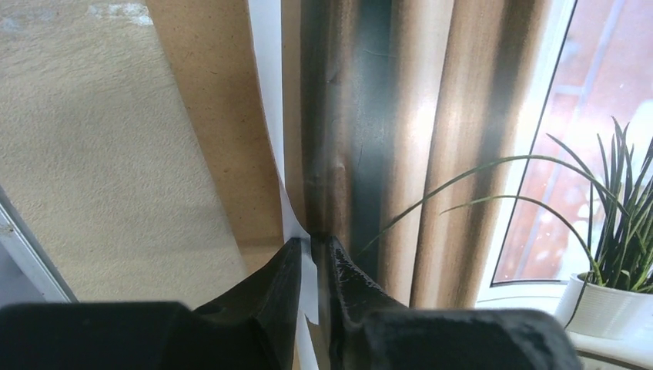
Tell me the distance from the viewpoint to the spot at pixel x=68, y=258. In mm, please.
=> 136 mm
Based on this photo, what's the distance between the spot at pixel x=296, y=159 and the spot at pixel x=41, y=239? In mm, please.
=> 105 mm
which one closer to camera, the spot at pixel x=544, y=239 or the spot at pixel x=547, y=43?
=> the spot at pixel x=547, y=43
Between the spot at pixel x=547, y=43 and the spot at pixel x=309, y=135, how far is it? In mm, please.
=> 97 mm
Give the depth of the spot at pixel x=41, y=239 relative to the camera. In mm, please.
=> 129 mm
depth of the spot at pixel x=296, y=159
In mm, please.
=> 132 mm
